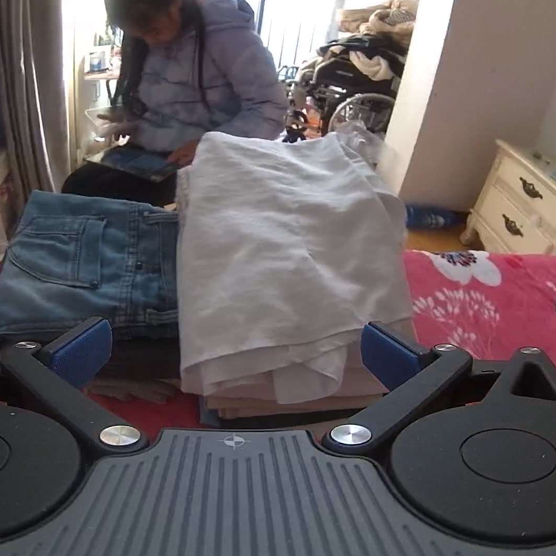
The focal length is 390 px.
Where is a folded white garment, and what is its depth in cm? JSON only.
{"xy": [287, 243], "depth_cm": 31.8}
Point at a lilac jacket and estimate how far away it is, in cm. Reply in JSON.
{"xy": [193, 87], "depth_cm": 93.5}
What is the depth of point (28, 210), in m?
0.408
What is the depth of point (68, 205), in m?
0.428
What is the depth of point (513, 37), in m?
1.217
